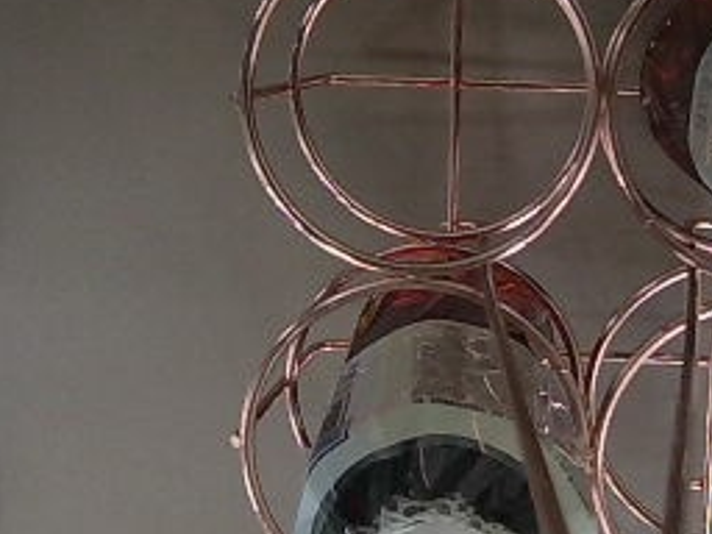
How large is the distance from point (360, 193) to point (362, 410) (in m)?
0.181

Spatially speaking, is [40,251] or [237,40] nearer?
[237,40]

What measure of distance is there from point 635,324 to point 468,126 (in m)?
0.089

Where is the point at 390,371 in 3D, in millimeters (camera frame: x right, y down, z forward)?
(8, 24, 293)

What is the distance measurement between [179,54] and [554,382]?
0.642 feet

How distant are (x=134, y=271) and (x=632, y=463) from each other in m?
0.191

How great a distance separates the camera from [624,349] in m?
0.444

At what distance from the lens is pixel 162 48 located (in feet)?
1.477

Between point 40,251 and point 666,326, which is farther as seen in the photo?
point 40,251

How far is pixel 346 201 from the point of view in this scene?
0.429 m

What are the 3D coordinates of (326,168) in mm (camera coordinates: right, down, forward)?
(-10, -34, 447)

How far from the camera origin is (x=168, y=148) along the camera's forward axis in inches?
18.10

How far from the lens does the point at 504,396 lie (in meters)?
0.276

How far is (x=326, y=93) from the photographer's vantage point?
44.2 cm

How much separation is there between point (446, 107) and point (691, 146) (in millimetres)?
115

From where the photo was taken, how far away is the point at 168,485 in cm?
49.8

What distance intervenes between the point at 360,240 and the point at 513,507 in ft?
0.717

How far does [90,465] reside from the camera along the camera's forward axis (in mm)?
503

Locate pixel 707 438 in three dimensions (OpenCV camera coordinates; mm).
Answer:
(121, 59, 438)

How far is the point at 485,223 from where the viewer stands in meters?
0.441
